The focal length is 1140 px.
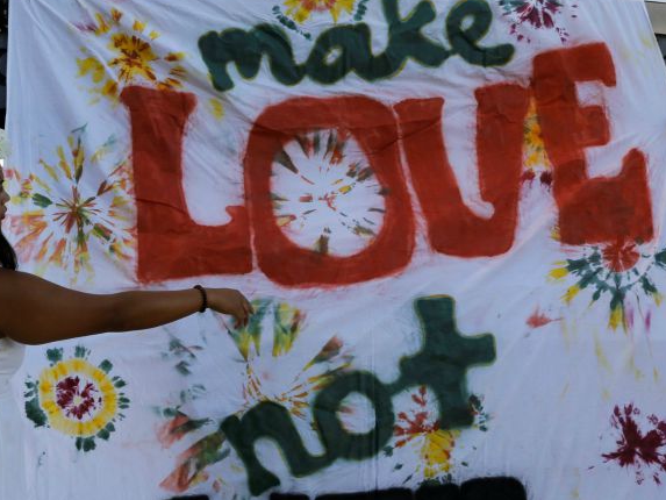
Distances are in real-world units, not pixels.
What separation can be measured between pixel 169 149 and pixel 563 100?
1466 millimetres

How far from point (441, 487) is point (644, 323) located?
95cm

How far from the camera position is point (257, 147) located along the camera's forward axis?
166 inches

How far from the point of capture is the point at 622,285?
163 inches

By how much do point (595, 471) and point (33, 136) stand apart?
2328mm

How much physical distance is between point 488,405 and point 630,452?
534mm

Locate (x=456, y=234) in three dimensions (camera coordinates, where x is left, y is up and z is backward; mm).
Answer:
(-448, 57, -4143)

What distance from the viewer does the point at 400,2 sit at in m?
4.23

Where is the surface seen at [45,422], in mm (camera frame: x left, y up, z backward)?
(986, -595, -4016)

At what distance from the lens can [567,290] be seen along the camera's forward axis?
4.11 meters

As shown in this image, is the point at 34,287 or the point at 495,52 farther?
the point at 495,52

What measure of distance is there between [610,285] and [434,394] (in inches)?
30.2

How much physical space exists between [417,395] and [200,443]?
775 millimetres

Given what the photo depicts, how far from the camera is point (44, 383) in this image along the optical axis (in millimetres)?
4059

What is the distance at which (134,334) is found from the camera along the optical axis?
13.4ft

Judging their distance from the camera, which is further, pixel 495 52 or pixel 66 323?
pixel 495 52

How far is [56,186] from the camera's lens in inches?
163

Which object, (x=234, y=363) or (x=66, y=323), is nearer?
(x=66, y=323)

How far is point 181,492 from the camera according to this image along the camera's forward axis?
3.96m

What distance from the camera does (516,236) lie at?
163 inches

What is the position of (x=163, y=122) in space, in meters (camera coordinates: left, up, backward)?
(0.61, 0.46, -4.20)
